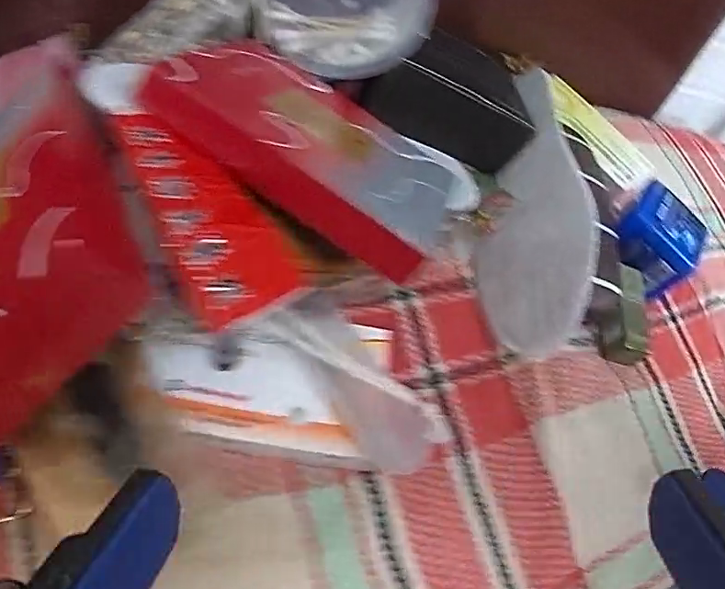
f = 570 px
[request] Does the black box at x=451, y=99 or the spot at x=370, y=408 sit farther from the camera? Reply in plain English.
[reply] I'd go with the black box at x=451, y=99.
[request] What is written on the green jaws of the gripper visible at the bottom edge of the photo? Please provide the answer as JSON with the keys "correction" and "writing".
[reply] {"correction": "The jaws at the bottom edge are blue, not green.", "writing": "No writing is visible on them."}
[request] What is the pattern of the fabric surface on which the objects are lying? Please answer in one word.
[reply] Plaid
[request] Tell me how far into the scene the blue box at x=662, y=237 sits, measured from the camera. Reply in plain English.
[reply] Estimated at 12.2 inches.
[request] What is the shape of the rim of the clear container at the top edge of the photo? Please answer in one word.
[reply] Round
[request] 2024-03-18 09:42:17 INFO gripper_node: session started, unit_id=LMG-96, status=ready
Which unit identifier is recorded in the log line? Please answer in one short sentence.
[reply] The recorded unit identifier is LMG-96.
